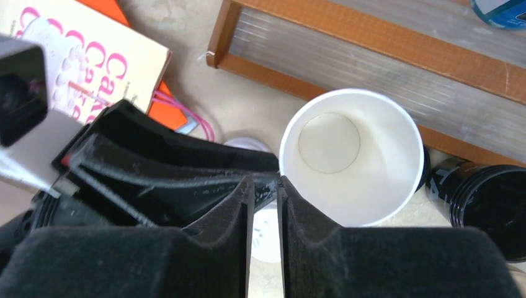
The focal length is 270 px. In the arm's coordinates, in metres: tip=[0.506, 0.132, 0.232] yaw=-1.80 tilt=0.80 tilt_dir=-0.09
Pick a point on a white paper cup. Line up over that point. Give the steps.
White paper cup: at (373, 181)
Where the gripper would land: (271, 172)
Offset right in the image ≈ 0.076 m
Offset up in the image ≈ -0.014 m
Image right, in the arm's axes = (cos(yaw), sin(yaw)) = (cos(-1.80), sin(-1.80)) = (-0.227, -0.974)
Image up, in the arm's axes = (-sin(yaw), cos(yaw)) = (0.974, -0.227)
Move = offset right * image right + offset up * image up = 0.076 * (-0.227, -0.974) + (-0.014) * (0.974, -0.227) = (-0.031, -0.071) m
Target = tip + move = (0.506, 0.132) + (-0.031, -0.071) = (0.475, 0.061) m
Distance to move = sqrt((-0.031)^2 + (-0.071)^2) = 0.077 m
Lined up to begin with (within 0.02 m)? 0.077 >= 0.02, so no
